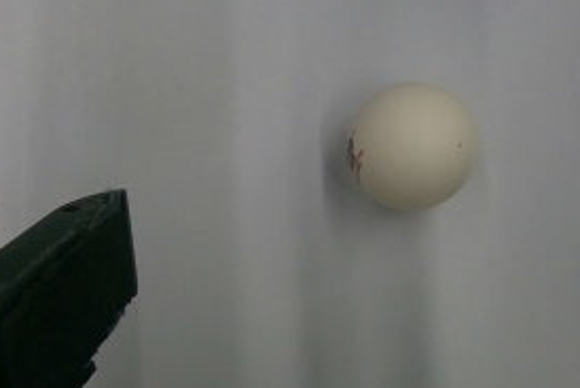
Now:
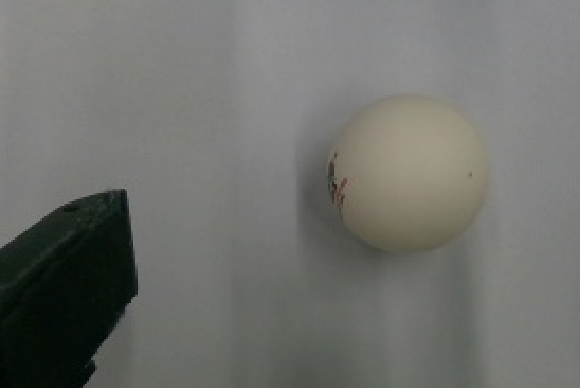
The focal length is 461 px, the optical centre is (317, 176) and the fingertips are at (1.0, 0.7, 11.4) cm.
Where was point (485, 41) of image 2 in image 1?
[478, 36]
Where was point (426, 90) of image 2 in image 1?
[428, 79]
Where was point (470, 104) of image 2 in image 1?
[466, 91]
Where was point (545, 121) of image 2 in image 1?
[531, 106]
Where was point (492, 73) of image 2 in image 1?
[484, 64]
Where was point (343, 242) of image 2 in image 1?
[361, 205]
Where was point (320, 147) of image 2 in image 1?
[339, 127]
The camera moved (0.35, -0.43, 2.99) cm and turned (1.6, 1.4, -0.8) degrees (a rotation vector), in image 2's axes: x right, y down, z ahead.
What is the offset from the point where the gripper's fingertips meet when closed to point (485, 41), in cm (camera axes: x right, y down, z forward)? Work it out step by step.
Match in image 1: (478, 36)
Lens distortion: small
With the camera's turn undone = (478, 36) rotated by (-1.6, -1.4, 0.8) degrees = (466, 53)
Disparity in x = 466 - 485 = -19 px
Pixels from centre = 466 - 317 = 149 px
Depth = (focal length × move right - pixels from centre × move ahead) / disparity = (461 × 0.35 - 149 × 2.99) / (-19) = (161.35 - 445.51) / (-19) = -284.16 / (-19) = 15.0 cm
Right of the camera = (x - centre x) × depth / focal length = (485 - 317) × 15.0 / 461 = 5.5 cm
Down from the camera = (y - centre y) × depth / focal length = (41 - 176) × 15.0 / 461 = -4.4 cm
From the fingertips = (right, down, depth) - fingertips = (5.5, -4.4, 15.0) - (1.0, 0.7, 11.4) = (4.5, -5.1, 3.6) cm
Between the fingers? no
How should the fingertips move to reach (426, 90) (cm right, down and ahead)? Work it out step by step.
Match in image 1: (428, 79)
Lens distortion: small
With the camera's turn undone = (428, 79) rotated by (-1.6, -1.4, 0.8) degrees = (417, 94)
Disparity in x = 417 - 426 = -9 px, too small to triangulate
Estimated depth ≈ 14.4 cm
Right of the camera = (x - centre x) × depth / focal length = (426 - 317) × 14.4 / 461 = 3.4 cm
Down from the camera = (y - centre y) × depth / focal length = (90 - 176) × 14.4 / 461 = -2.7 cm
From the fingertips = (right, down, depth) - fingertips = (3.4, -2.7, 14.4) - (1.0, 0.7, 11.4) = (2.4, -3.4, 3.0) cm
Between the fingers? no
